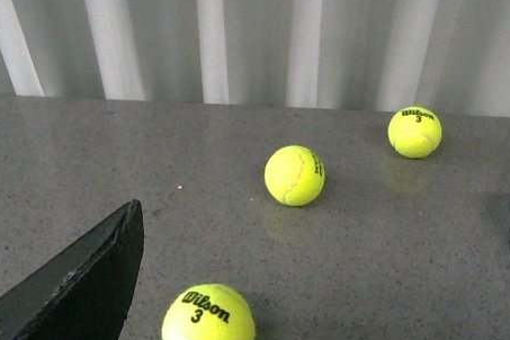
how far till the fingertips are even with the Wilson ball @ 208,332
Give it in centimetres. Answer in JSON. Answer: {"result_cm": 12}
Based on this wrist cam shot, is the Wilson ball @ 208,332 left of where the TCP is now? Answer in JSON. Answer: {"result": true}
